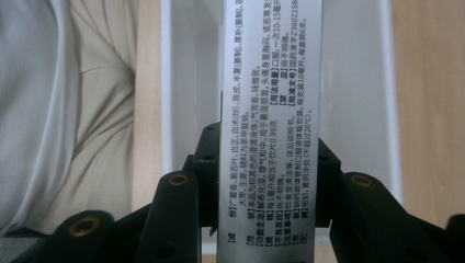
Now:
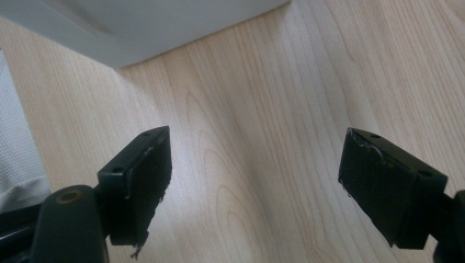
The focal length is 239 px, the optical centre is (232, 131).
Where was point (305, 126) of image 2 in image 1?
out of view
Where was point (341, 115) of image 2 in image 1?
out of view
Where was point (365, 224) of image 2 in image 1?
out of view
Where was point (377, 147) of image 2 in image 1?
on the gripper
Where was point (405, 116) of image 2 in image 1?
out of view
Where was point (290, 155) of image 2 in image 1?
out of view
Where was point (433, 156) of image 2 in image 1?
out of view
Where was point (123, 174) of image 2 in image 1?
on the gripper
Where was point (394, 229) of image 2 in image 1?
on the gripper
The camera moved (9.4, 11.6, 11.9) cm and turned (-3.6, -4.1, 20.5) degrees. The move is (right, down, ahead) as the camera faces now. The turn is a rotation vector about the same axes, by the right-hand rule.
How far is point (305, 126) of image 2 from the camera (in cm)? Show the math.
In image 1: out of view, so can't triangulate
Depth: about 18.5 cm
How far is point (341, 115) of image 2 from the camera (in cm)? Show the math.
In image 1: out of view, so can't triangulate
Depth: about 18.5 cm
